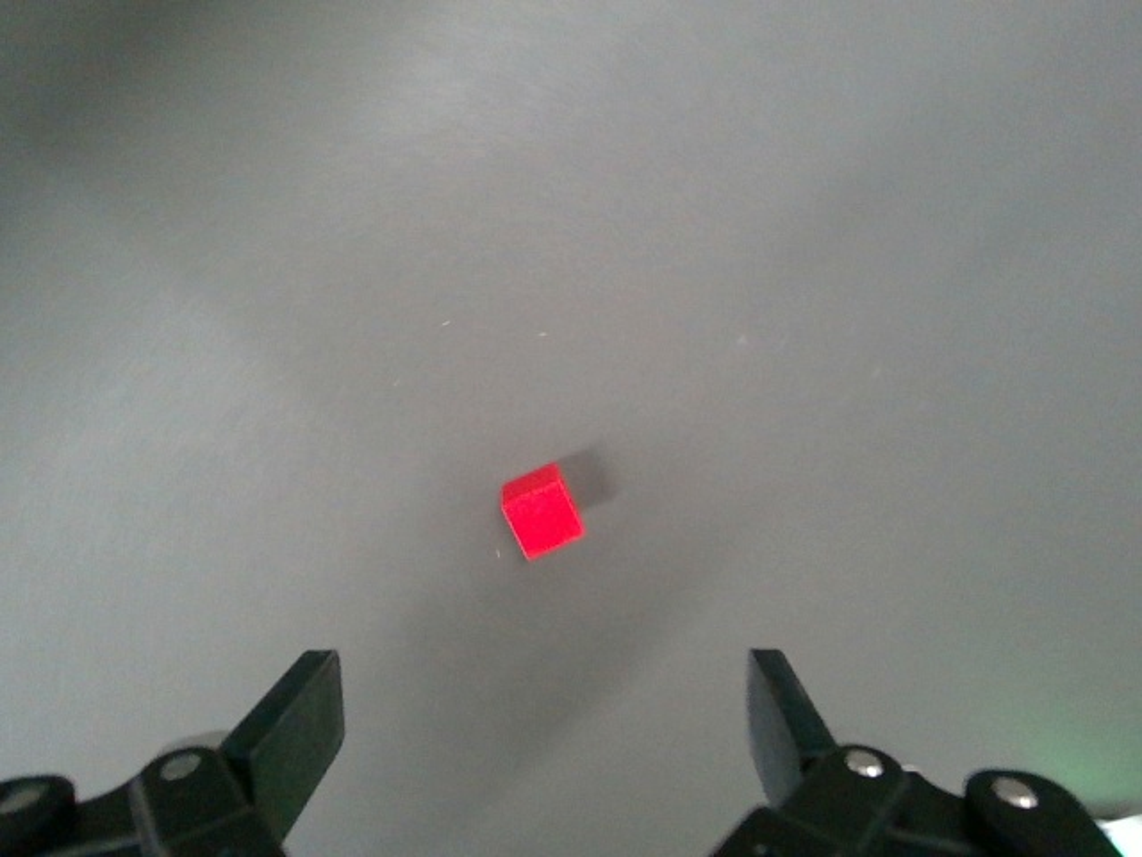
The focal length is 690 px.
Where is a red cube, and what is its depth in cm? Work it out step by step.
Pixel: (537, 500)
Opposite edges: (524, 475), (557, 548)
Apparent span = √((557 − 524)² + (548 − 475)²) = 80 px
Real span ≈ 4.6 cm
Distance from the camera = focal length × real span ÷ apparent span = 690 × 4.6 ÷ 80 = 39.7 cm
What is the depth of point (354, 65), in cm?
35.1
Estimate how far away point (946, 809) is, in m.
0.101
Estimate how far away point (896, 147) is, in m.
0.390
